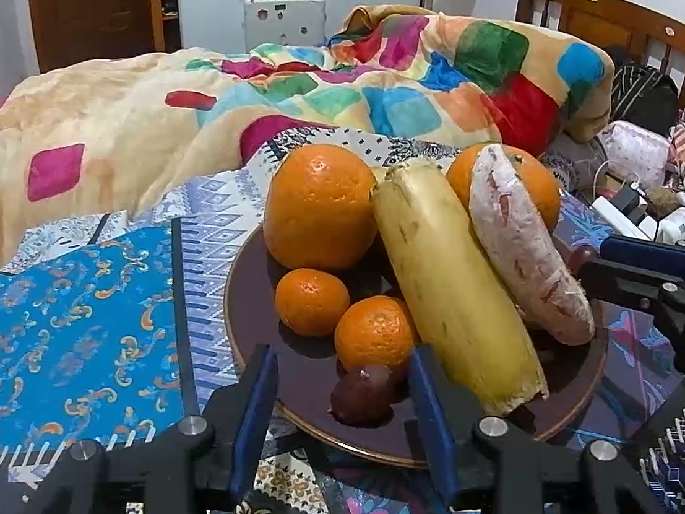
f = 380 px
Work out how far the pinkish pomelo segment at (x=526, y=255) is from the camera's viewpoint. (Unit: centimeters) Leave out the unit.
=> 11.8
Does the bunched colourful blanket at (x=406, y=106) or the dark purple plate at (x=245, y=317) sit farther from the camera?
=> bunched colourful blanket
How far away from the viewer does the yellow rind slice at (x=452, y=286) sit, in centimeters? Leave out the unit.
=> 12.6
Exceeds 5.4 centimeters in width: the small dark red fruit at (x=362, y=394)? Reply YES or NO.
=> NO.
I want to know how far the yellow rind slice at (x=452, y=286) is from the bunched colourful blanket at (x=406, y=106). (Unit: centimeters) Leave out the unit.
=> 49.2
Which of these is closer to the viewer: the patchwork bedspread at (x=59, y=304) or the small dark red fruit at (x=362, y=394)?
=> small dark red fruit
